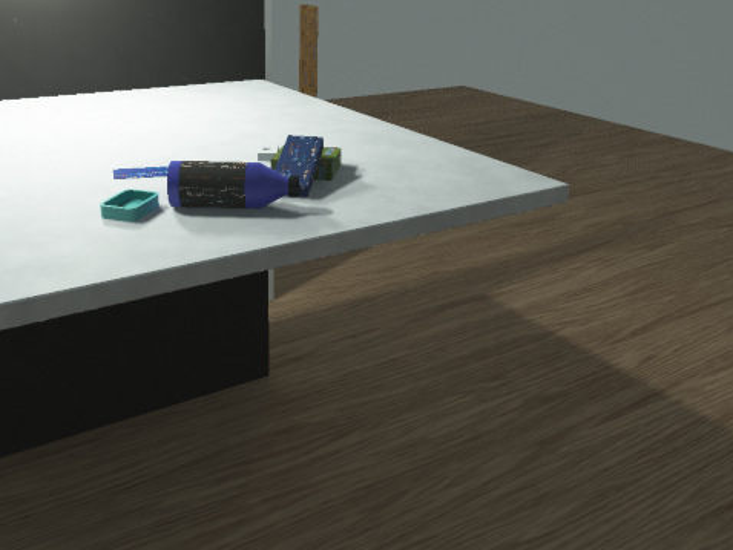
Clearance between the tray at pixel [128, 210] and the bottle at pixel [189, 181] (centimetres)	1.8 centimetres
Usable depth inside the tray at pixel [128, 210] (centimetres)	1.3 centimetres
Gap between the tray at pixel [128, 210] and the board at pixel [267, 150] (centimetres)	25.7 centimetres
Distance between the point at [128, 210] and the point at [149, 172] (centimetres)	22.0 centimetres
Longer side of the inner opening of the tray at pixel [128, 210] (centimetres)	6.6 centimetres
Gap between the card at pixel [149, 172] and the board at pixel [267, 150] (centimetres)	14.7 centimetres
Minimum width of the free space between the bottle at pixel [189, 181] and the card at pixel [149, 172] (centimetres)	11.3 centimetres
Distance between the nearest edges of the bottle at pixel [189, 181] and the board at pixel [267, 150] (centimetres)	20.2 centimetres
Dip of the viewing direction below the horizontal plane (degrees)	24 degrees
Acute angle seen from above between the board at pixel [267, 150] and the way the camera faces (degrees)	4 degrees
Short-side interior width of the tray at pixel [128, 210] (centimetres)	4.5 centimetres
